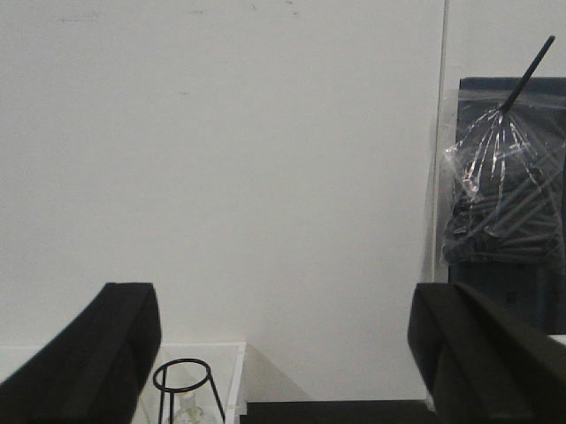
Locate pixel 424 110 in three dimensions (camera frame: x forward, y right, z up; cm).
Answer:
(70.0, 23.1, 14.0)

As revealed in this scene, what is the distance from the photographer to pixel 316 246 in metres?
0.733

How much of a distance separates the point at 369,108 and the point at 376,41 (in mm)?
103

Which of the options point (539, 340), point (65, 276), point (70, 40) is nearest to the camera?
point (539, 340)

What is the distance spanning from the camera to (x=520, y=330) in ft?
0.289

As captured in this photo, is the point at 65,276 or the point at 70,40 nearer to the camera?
the point at 70,40

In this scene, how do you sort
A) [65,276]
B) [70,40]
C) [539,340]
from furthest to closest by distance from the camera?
[65,276]
[70,40]
[539,340]

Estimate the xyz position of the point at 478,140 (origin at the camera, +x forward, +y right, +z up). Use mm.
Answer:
(667, 301, 89)

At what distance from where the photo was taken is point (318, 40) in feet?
2.247

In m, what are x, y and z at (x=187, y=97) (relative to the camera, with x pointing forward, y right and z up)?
(0.697, -0.149, 0.161)

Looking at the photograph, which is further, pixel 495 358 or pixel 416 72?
pixel 416 72

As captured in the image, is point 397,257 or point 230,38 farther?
point 397,257

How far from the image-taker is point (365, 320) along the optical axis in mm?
753

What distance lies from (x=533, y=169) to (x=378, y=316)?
337 mm

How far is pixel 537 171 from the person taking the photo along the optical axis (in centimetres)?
63.8

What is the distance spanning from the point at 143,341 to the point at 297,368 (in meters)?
0.718

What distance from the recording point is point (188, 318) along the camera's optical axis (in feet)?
2.475

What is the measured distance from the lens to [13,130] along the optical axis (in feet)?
2.309

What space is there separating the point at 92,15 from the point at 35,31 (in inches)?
3.61

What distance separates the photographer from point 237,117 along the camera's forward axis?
0.701 m

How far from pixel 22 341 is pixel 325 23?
29.01 inches

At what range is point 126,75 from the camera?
2.268 feet

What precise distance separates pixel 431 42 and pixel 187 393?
2.106 feet
